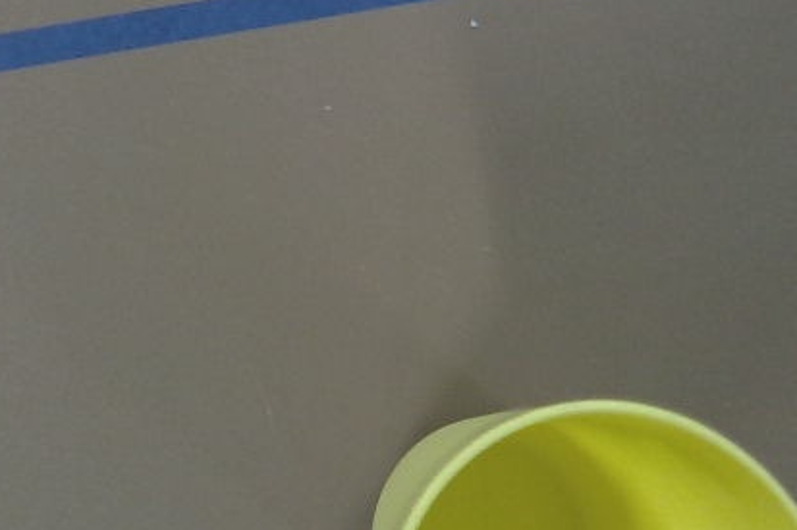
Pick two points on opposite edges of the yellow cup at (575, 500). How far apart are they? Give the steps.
Actual span ≈ 8.4 cm
Opposite edges: (381, 500), (792, 500)
Span in the image = 792 - 381 = 411 px
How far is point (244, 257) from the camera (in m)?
0.22
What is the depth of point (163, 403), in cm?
21.8
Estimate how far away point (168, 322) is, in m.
0.22
